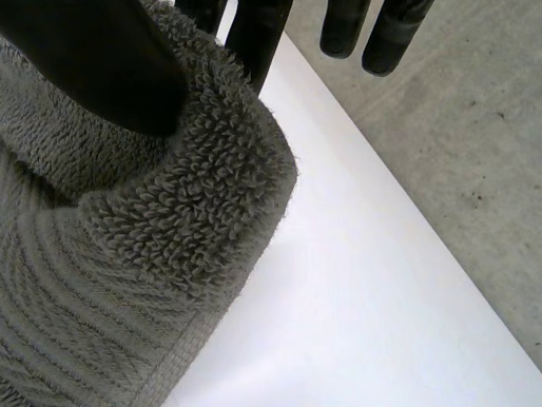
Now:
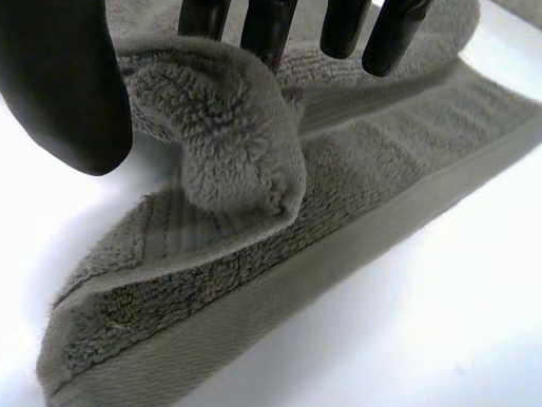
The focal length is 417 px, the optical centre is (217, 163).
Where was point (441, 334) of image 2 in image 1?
out of view
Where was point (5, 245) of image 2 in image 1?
out of view
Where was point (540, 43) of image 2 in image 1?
[372, 166]
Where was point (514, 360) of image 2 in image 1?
out of view
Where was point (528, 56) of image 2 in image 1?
[358, 175]
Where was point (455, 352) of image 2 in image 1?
out of view
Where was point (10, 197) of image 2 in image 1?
out of view
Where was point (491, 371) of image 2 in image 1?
out of view
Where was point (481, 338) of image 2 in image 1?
out of view
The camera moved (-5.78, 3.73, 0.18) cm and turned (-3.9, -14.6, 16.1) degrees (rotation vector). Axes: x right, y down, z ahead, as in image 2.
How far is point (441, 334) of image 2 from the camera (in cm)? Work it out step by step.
Match in image 1: out of view, so can't triangulate
Estimated depth ≈ 24.2 cm
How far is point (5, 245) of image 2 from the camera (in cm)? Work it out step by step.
Match in image 1: out of view, so can't triangulate
Estimated depth ≈ 20.9 cm
